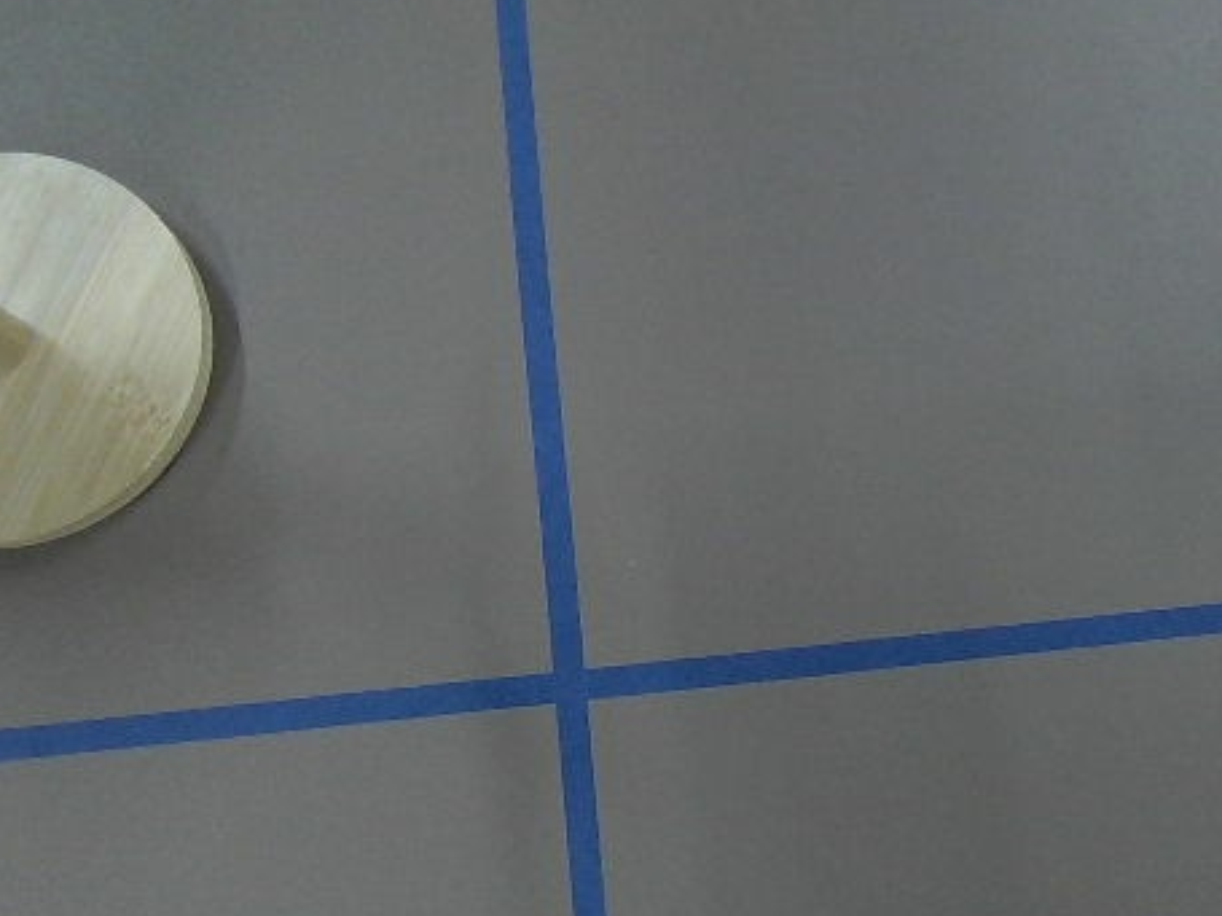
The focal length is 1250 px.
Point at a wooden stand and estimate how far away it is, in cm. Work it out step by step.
Pixel: (73, 326)
Edges: (72, 165), (72, 530)
Span in pixels = 530 − 165 = 365 px
Real span ≈ 11.6 cm
Depth = focal length × real span ÷ span in pixels = 1250 × 11.6 ÷ 365 = 39.7 cm
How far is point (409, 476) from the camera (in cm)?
39.8
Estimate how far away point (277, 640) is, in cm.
38.9
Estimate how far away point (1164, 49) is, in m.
0.43
